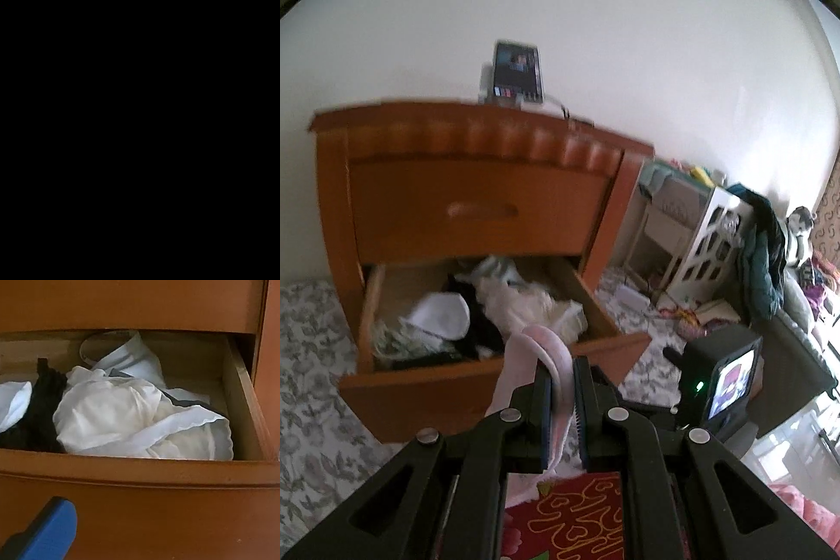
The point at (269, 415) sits 0.328 m from the camera.
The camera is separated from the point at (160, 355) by 0.417 m.
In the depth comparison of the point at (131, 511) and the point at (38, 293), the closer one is the point at (131, 511).
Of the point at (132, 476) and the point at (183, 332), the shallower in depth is the point at (132, 476).
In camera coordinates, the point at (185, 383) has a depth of 0.415 m.
